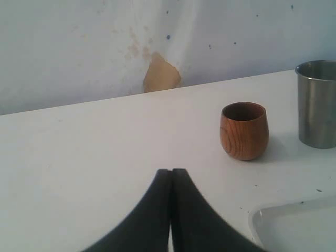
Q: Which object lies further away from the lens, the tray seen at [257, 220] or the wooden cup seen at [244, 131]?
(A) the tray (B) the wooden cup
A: B
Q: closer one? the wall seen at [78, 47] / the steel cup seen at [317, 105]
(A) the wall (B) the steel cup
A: B
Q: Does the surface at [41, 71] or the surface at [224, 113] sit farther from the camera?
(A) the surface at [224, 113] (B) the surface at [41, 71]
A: B
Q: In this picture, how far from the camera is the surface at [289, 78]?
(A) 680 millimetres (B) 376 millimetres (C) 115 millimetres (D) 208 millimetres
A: A
